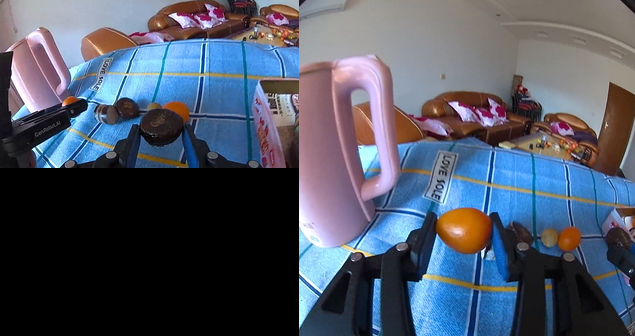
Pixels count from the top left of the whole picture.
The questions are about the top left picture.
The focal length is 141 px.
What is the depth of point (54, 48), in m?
0.228
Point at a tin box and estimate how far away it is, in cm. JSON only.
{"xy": [266, 140], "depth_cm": 11.2}
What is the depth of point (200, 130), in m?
0.176
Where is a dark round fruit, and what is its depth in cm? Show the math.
Pixel: (161, 126)
Endpoints: (140, 127), (183, 127)
Span in the image = 183 - 140 = 43 px
Real span: about 3.5 cm
Distance from the camera = focal length * real span / span in the image = 141 * 3.5 / 43 = 11.5 cm
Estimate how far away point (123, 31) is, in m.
2.133
